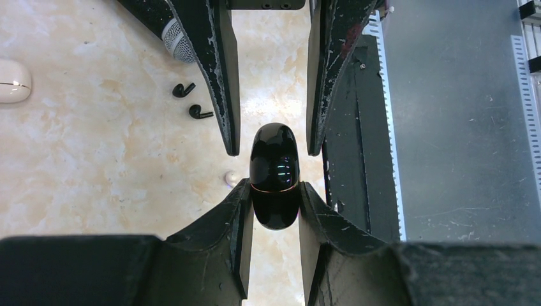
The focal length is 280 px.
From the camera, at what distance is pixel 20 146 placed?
292 mm

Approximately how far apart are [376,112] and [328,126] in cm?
9.1

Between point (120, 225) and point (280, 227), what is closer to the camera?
point (280, 227)

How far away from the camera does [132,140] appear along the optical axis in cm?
32.8

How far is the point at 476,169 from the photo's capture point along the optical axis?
50.1 centimetres

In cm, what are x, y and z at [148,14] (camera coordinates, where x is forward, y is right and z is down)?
(31.9, -14.7, -16.1)

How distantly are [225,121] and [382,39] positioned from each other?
44.4 centimetres

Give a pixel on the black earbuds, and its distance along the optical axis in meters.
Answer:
(180, 90), 0.343 meters

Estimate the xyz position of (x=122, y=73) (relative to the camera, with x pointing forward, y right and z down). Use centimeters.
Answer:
(33.4, -18.7, -9.7)

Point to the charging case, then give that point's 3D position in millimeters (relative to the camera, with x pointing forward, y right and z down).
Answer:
(274, 159), at (119, 0, 3)

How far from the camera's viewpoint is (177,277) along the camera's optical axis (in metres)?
0.045

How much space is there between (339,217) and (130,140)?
1.005 feet

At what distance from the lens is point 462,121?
1.664 feet

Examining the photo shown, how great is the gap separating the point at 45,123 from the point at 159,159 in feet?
0.408

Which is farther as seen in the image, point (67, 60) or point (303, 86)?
point (303, 86)

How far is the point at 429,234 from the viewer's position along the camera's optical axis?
44.7cm

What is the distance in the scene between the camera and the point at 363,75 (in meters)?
0.446

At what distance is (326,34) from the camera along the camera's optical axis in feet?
0.329

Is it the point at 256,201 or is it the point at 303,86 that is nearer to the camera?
the point at 256,201
